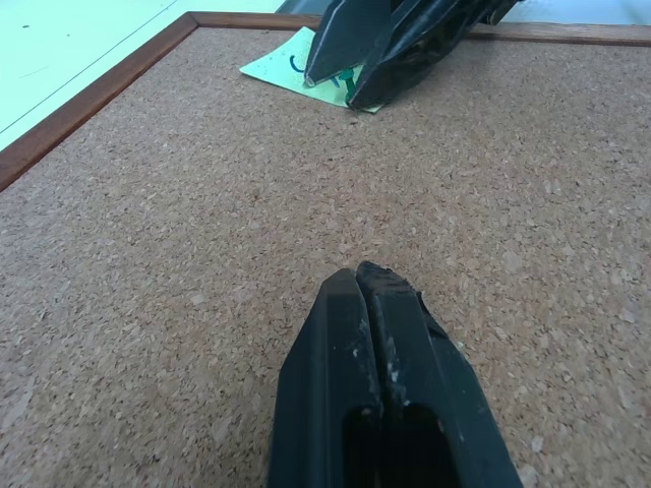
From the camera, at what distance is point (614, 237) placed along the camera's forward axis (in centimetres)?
11.1

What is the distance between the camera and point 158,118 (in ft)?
0.564

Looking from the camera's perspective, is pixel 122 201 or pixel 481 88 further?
pixel 481 88

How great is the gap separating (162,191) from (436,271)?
96 mm

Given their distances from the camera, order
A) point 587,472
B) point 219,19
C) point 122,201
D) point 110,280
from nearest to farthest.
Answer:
point 587,472 < point 110,280 < point 122,201 < point 219,19

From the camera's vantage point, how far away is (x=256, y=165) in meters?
0.145

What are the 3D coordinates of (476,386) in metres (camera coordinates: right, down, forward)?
(0.025, 0.023, 0.066)

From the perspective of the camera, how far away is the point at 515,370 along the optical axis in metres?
0.089

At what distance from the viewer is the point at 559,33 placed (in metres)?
0.188

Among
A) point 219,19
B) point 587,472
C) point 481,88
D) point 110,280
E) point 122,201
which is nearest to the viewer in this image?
point 587,472

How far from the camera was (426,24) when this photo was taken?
147 mm

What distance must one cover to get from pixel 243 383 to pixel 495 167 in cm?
10.5

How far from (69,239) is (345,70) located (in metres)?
0.130

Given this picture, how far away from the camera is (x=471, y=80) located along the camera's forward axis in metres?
0.172

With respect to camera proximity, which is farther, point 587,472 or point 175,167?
point 175,167

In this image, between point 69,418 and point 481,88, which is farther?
point 481,88

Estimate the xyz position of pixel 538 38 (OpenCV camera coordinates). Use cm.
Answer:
(10.4, -10.2, 19.1)

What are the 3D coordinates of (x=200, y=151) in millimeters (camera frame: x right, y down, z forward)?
(-48, -37, 153)

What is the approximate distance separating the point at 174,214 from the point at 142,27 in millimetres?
193

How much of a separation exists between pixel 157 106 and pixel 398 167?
0.115 meters

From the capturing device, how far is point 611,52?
178 millimetres

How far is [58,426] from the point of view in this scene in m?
0.089

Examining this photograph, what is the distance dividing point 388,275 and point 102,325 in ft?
0.249
